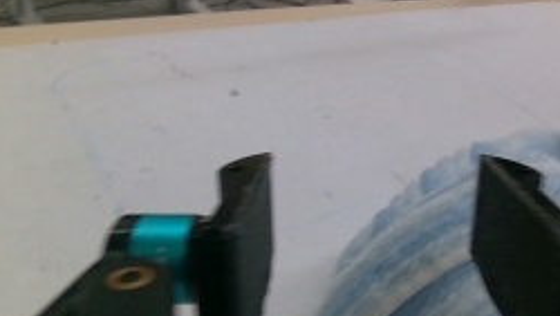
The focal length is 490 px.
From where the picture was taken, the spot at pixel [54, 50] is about 32.2cm away.
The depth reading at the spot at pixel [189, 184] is 23.3cm.
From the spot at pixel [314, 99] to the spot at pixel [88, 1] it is 194.3cm.
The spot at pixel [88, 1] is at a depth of 200.2cm.
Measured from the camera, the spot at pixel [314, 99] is 31.3cm away.
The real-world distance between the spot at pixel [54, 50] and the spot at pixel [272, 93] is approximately 13.9cm.
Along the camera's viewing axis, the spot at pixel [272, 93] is 31.3cm out.
